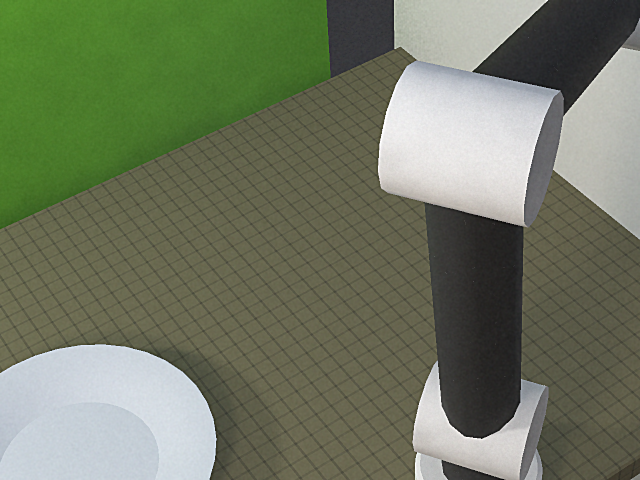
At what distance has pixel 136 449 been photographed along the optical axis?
3.625 feet

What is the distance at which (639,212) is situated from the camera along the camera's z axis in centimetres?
123.7

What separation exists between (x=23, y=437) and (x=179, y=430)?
5.39 inches

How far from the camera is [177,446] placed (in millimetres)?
1098

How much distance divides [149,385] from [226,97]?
23.39 inches

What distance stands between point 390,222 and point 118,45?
0.42 meters

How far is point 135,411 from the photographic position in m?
1.13

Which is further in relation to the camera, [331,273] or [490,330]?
[331,273]

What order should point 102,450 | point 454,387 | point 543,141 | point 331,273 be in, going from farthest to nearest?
point 331,273 → point 102,450 → point 454,387 → point 543,141

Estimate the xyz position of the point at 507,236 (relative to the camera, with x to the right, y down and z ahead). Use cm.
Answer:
(11.1, -0.2, 76.6)

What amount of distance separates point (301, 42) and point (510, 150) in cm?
100.8

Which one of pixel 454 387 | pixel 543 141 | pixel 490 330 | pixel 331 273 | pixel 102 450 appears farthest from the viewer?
pixel 331 273

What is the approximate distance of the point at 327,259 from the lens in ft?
4.13

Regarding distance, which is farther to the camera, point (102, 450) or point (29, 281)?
point (29, 281)

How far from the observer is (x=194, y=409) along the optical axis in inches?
43.82

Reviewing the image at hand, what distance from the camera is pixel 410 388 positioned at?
114.1cm

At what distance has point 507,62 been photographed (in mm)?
762

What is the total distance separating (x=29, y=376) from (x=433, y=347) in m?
0.36

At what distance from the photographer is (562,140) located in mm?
1295

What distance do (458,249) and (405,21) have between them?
0.73 meters

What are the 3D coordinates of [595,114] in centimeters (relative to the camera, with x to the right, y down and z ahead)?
(26.1, -11.9, 122.8)

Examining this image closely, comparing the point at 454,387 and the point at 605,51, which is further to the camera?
the point at 454,387

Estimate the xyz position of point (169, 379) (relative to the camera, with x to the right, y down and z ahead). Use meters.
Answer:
(-0.132, 0.122, 1.138)
